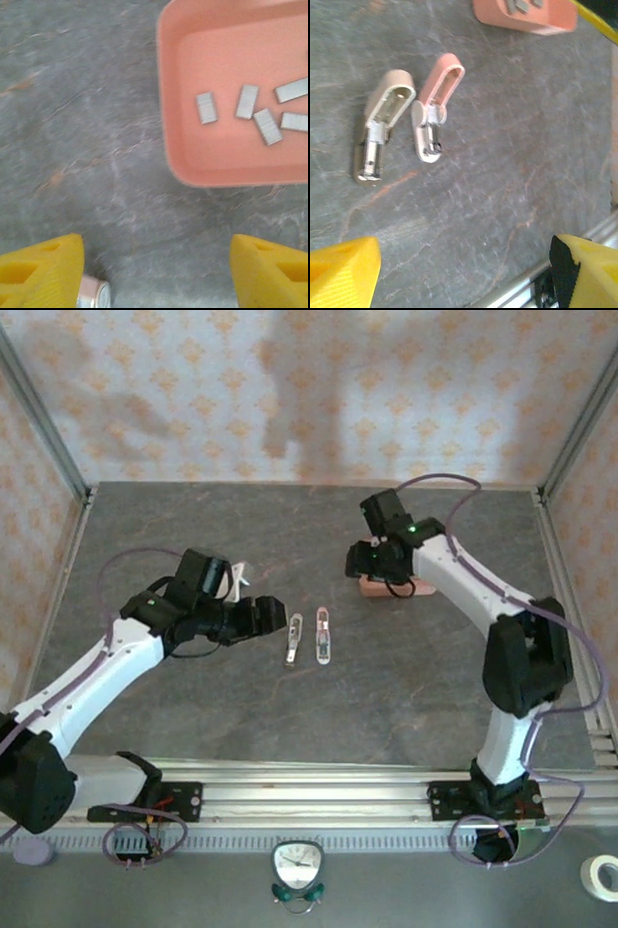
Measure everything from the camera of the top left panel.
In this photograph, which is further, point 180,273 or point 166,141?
point 180,273

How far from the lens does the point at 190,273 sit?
0.215 metres

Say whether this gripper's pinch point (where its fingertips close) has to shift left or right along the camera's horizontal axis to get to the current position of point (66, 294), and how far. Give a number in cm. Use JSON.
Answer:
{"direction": "left", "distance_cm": 2.8}

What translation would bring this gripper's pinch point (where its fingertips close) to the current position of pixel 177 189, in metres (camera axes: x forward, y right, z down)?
(0.122, 0.019, -0.004)

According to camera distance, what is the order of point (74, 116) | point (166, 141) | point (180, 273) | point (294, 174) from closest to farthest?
point (166, 141)
point (294, 174)
point (180, 273)
point (74, 116)

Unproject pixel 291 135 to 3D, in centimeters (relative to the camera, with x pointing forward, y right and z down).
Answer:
(19.3, 10.7, -1.4)

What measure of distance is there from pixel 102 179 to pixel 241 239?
0.166 metres

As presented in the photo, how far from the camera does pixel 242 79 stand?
0.200 metres

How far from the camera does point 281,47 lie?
19.3 centimetres

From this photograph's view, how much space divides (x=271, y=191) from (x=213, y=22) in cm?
14.2

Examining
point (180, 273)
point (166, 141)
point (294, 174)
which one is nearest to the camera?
point (166, 141)

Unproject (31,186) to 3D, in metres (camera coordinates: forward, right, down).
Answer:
(0.249, -0.122, 0.032)

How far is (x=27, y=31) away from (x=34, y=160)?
12.9 centimetres

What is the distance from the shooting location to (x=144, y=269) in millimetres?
224

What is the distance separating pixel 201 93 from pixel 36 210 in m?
0.193

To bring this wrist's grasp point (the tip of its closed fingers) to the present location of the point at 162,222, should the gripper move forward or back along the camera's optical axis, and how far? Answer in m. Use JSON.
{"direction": "forward", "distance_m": 0.126}

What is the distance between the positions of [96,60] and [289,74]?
165mm

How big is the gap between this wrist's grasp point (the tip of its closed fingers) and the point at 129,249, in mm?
144

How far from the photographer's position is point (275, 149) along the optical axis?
0.196 metres

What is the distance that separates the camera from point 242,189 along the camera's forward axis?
204mm

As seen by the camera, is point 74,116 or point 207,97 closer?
point 207,97

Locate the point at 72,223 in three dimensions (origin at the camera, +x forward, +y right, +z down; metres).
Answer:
(0.239, -0.078, 0.066)

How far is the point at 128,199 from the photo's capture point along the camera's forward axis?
226mm

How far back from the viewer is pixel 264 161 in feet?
0.651

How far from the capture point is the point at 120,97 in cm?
22.6

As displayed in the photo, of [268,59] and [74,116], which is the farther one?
[74,116]

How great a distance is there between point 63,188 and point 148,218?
87mm
